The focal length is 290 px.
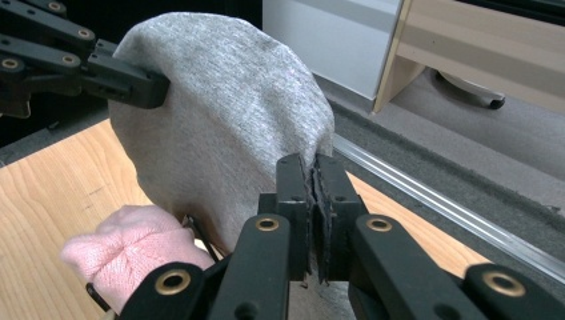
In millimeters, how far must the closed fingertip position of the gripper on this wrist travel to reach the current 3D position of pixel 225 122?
41

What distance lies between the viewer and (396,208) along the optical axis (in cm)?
39.9

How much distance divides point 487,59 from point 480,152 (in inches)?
17.43

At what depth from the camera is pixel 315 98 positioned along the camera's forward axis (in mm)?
112

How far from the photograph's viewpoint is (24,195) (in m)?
0.411

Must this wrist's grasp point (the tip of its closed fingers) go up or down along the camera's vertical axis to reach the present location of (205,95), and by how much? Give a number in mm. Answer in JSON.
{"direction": "up", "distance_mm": 35}

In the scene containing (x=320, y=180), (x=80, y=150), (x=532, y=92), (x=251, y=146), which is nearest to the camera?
(x=320, y=180)

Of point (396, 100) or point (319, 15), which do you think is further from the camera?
point (396, 100)

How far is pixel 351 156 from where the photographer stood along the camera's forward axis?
1282mm

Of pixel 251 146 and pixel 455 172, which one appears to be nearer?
pixel 251 146

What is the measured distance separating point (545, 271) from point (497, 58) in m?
0.735

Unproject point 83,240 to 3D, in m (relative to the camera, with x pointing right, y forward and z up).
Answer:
(-0.103, 0.149, -0.042)

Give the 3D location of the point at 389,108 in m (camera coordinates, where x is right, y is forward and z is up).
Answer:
(0.562, 1.507, 0.267)

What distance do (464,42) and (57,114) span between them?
175.6cm

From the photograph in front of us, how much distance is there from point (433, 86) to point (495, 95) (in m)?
0.302

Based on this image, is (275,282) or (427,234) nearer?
(275,282)

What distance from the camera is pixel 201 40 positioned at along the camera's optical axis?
128mm

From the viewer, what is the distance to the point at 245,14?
1.362 metres

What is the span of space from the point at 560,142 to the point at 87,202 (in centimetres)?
183.0

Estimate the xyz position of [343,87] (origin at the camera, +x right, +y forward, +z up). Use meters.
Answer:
(0.322, 1.523, 0.381)

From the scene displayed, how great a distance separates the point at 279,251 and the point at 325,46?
1530 mm

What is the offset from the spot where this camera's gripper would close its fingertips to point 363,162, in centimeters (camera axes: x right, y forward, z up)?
(34.3, 114.4, -0.3)

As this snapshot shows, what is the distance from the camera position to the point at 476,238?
1017 millimetres

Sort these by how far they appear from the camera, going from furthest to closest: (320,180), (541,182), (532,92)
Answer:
1. (541,182)
2. (532,92)
3. (320,180)

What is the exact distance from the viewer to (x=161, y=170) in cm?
19.5

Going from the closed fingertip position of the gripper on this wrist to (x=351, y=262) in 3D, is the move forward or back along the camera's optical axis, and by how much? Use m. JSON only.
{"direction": "back", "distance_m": 0.037}

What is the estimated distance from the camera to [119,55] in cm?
15.6
